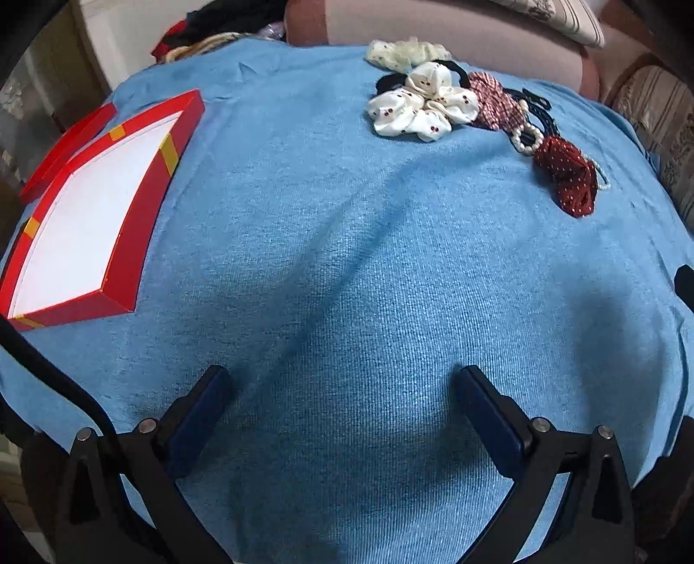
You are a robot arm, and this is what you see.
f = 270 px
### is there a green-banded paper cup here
No

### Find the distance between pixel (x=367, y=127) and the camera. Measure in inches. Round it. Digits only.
8

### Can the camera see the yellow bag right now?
No

